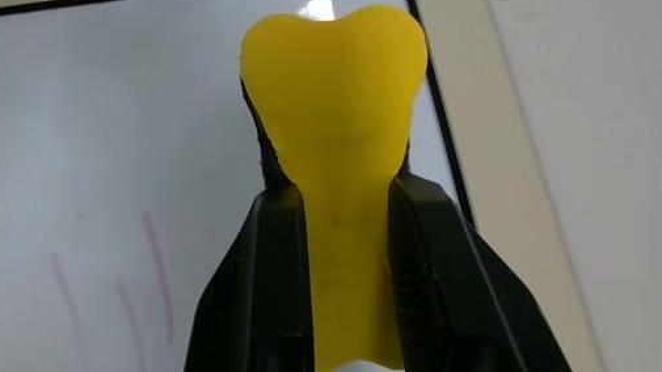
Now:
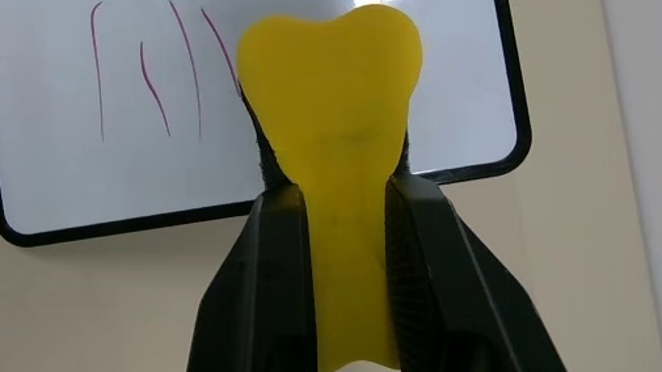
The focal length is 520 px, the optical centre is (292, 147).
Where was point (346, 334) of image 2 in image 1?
moved
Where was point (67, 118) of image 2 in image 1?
out of view
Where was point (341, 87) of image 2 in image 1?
moved
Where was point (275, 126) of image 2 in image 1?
moved
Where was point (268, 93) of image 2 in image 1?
moved
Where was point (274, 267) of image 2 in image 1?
on the gripper
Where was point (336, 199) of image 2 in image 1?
moved
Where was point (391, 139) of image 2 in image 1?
moved
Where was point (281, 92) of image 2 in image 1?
moved
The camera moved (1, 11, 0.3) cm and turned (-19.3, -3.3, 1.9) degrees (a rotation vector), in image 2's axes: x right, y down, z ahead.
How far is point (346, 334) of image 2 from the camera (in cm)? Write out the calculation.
In image 1: it moved, so can't triangulate
Depth: about 8.8 cm
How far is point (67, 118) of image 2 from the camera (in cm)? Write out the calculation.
In image 1: out of view, so can't triangulate
Depth: about 19.9 cm
